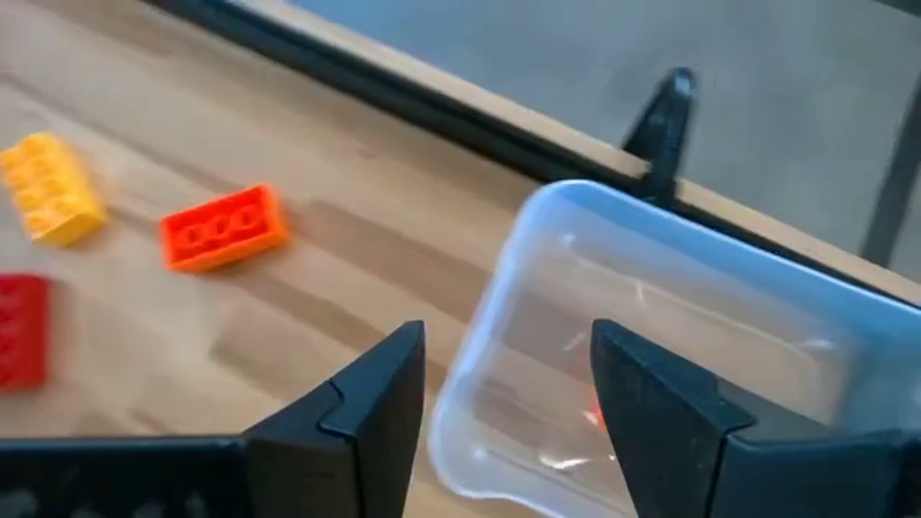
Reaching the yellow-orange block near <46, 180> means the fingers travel 10.3 inches left, 0.2 inches up and 6.9 inches forward.
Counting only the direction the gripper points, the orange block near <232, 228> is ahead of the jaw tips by 6.3 inches.
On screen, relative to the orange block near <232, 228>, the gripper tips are lower.
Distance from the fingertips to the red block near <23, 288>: 12.1 inches.
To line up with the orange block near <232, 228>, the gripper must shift left.
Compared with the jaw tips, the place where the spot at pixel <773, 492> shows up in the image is lower.
